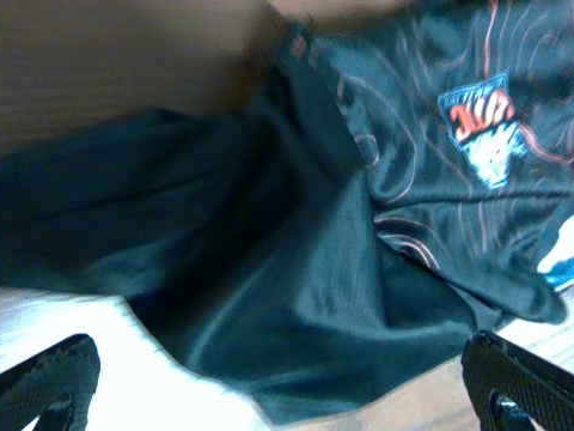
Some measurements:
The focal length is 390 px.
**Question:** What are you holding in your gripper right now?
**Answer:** Nothing that I can see.

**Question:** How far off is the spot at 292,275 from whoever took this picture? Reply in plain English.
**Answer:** The spot at 292,275 lies at roughly 158 mm from the camera.

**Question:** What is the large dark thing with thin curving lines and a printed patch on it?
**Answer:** It looks like a piece of dark fabric, probably a garment.

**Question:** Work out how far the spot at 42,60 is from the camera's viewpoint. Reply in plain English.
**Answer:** The spot at 42,60 appears at a camera distance of 126 mm.

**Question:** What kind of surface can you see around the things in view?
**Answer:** There is a brown, wood-like surface at the top and a bright, pale area at the bottom.

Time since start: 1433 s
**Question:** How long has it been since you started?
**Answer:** 1433 seconds

